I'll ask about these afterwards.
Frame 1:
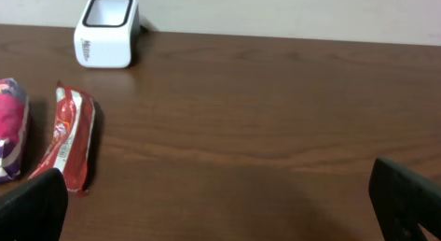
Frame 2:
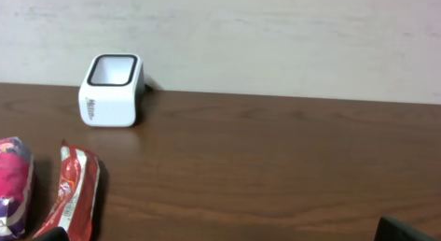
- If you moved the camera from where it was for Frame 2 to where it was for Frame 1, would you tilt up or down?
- Down
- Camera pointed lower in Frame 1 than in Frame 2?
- Yes
